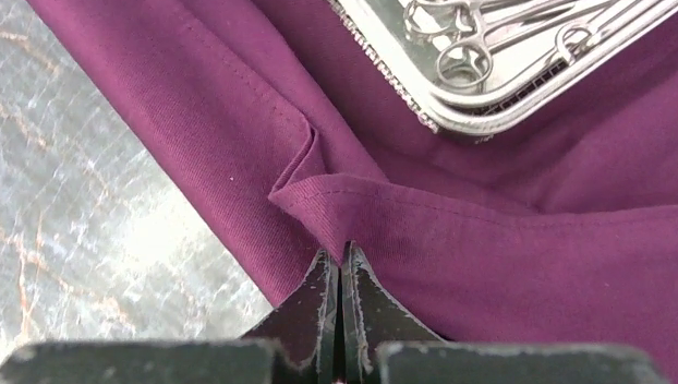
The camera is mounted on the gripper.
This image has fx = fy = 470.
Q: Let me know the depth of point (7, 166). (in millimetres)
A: 276 millimetres
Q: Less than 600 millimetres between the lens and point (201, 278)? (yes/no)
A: yes
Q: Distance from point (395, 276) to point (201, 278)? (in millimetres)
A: 123 millimetres
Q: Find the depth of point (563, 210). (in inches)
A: 8.8 inches
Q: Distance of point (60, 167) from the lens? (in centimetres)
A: 27.1 centimetres
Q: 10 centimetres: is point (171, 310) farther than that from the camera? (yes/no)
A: yes
